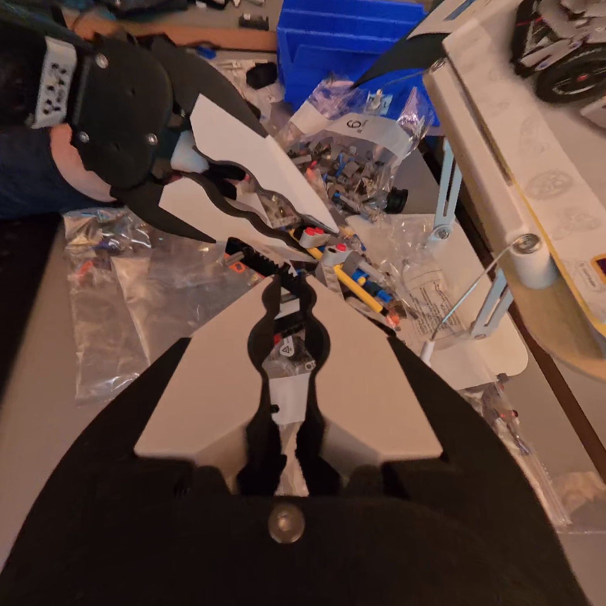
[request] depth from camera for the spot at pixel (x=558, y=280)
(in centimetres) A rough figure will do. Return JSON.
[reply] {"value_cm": 17}
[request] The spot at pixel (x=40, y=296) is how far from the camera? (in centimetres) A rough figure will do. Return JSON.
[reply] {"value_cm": 30}
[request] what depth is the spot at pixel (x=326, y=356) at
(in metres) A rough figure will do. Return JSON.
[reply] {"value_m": 0.09}
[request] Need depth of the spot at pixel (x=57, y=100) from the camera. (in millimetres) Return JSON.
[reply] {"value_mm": 152}
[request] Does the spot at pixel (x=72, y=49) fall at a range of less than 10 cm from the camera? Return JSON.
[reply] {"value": false}
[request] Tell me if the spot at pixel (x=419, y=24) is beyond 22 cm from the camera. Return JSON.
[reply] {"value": true}
